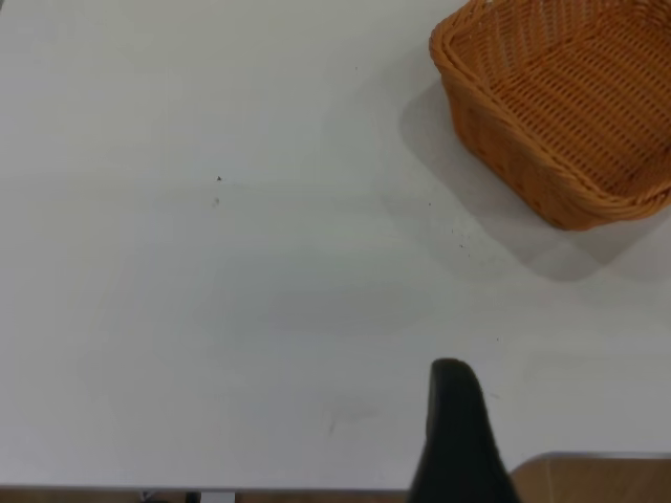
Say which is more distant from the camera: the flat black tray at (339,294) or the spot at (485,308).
I can't answer that: there isn't a flat black tray in the photo.
What's the depth to the spot at (264,476)?
15.8 in
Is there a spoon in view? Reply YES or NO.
NO
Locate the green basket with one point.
I don't see the green basket anywhere in the frame.
Locate the basket and estimate the distance from the camera (inches).
(565,104), 21.3 in
